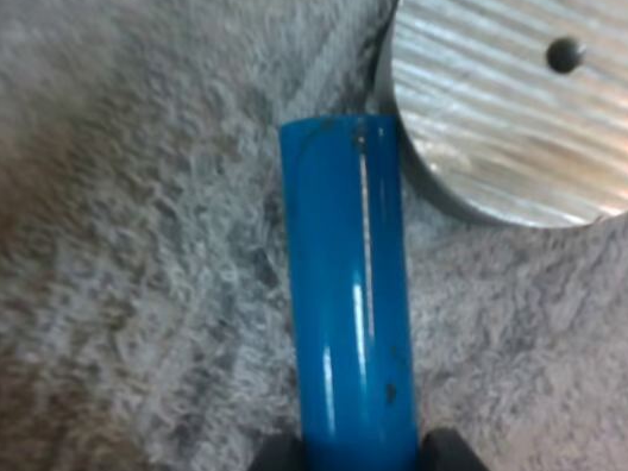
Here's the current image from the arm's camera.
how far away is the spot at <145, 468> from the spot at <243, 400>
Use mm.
about 22 millimetres
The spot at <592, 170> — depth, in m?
about 0.106 metres
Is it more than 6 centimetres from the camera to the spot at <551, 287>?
yes
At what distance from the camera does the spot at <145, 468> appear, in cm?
about 13.4 centimetres
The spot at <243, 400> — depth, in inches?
about 5.3 inches
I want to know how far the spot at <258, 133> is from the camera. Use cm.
about 13.2 centimetres
